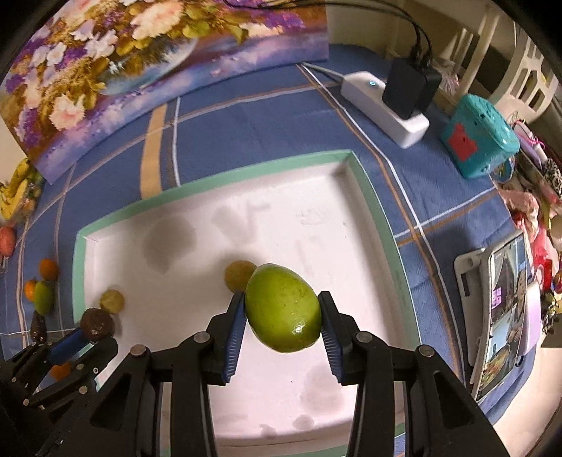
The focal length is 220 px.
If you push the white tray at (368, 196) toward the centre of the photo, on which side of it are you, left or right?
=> Right.
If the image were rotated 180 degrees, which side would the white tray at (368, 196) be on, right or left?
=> Left.
